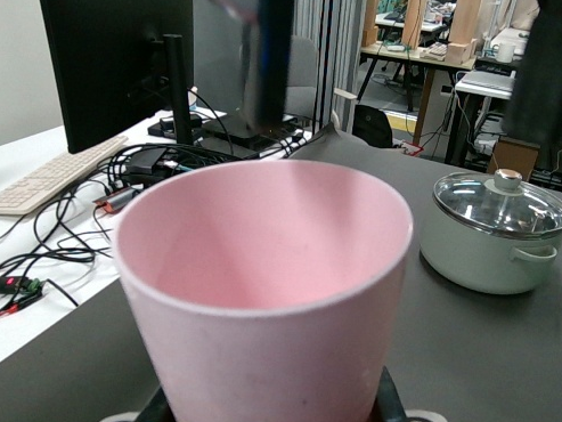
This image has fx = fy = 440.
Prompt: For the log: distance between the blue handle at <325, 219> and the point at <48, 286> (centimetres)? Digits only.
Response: No blue handle visible

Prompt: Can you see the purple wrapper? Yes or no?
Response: No

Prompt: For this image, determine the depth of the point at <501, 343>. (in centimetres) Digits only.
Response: 66.1

